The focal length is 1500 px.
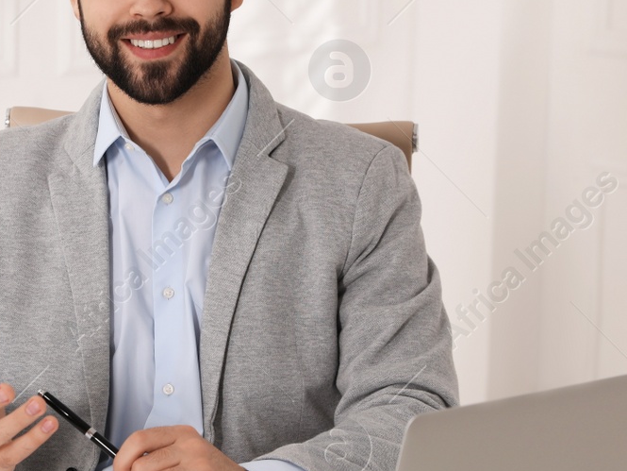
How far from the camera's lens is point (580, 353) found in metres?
3.93

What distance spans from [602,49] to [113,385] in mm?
2304

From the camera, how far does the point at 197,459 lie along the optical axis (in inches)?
55.0

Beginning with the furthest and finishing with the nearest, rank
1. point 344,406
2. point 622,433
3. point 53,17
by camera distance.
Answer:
point 53,17
point 344,406
point 622,433

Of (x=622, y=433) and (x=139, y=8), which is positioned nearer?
(x=622, y=433)

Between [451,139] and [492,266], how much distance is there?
357mm

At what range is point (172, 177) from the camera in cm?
188

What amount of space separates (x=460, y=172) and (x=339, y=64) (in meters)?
0.44

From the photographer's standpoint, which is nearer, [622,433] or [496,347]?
[622,433]

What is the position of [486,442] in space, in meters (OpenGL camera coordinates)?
(0.13, -0.15, -1.12)

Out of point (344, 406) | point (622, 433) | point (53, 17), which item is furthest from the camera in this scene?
point (53, 17)

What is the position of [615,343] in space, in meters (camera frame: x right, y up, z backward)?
(0.75, -0.27, -3.85)

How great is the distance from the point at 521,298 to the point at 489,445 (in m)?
2.92

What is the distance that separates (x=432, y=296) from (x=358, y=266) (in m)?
0.09

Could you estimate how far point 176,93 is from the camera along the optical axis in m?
1.82

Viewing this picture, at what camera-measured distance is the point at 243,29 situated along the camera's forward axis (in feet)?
12.7

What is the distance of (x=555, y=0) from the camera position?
3918mm

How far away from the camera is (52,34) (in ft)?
11.4

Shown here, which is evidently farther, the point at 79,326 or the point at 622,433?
the point at 79,326

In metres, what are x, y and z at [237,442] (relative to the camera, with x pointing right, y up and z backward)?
(-0.09, -0.25, -1.78)

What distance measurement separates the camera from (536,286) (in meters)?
4.01

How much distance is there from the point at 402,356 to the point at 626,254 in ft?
7.20

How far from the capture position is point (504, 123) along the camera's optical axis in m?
3.99
